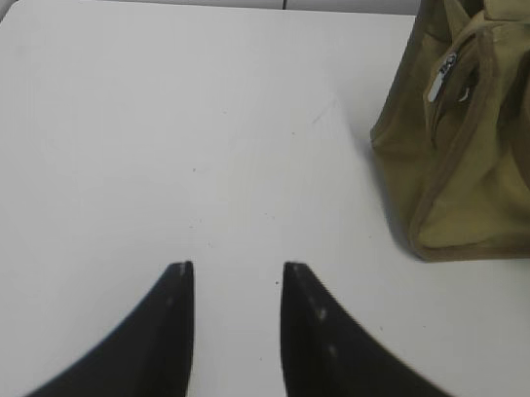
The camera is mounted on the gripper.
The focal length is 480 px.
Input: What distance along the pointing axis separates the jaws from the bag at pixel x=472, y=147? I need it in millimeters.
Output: About 235 mm along the axis.
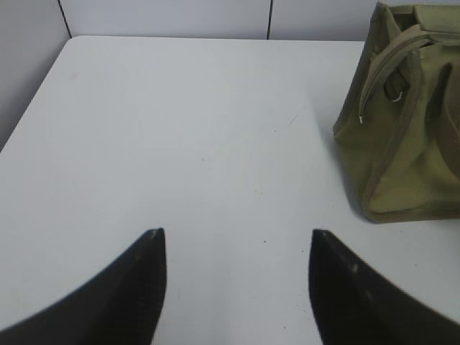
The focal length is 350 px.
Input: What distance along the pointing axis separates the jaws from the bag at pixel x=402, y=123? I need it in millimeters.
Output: About 237 mm along the axis.
